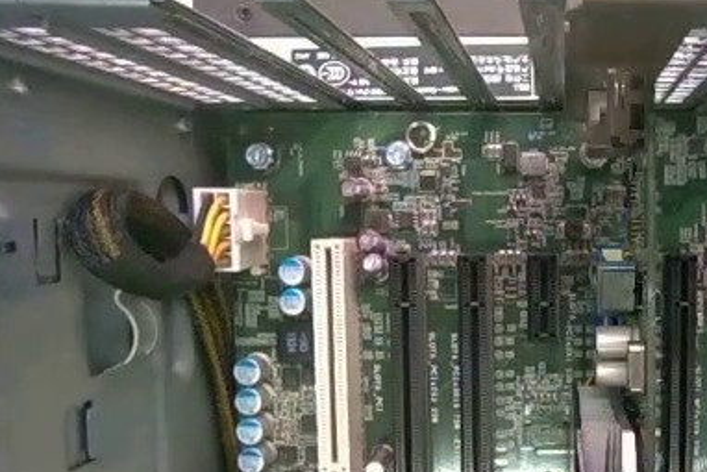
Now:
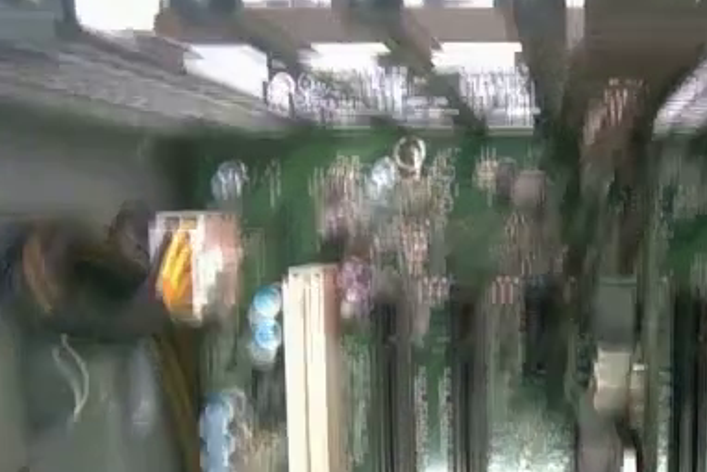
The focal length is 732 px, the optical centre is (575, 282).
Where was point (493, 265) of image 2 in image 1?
[497, 238]
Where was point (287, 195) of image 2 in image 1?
[308, 175]
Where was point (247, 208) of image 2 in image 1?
[272, 187]
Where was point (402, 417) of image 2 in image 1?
[415, 375]
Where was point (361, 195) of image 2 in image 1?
[377, 173]
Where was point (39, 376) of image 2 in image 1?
[97, 327]
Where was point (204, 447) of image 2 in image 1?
[237, 394]
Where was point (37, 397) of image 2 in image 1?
[96, 345]
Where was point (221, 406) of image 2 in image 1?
[250, 365]
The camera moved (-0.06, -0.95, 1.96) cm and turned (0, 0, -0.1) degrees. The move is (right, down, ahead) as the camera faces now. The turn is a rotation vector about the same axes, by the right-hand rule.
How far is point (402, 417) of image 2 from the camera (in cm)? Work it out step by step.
In image 1: (415, 375)
Lens distortion: small
With the camera's turn undone = (415, 375) rotated by (0, 0, 0.1) degrees = (415, 375)
Parallax in y = 375 - 417 = -42 px
Pixels from centre = 375 - 282 = 93 px
Depth = (focal length * move down - pixels from centre * move ahead) / parallax = (732 * (-0.95) - 93 * 1.96) / (-42) = (-695.4 - 182.28) / (-42) = -877.68 / (-42) = 20.9 cm
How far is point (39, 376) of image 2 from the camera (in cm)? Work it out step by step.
In image 1: (97, 327)
Lens distortion: too large to triangulate
Depth ~ 15.1 cm
